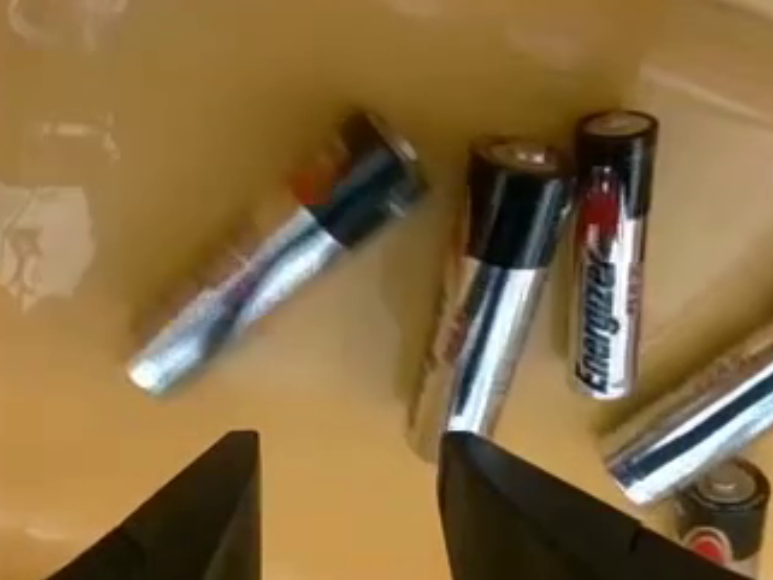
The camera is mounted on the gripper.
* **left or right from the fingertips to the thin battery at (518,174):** Right.
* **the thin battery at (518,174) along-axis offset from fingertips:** 0.6 in.
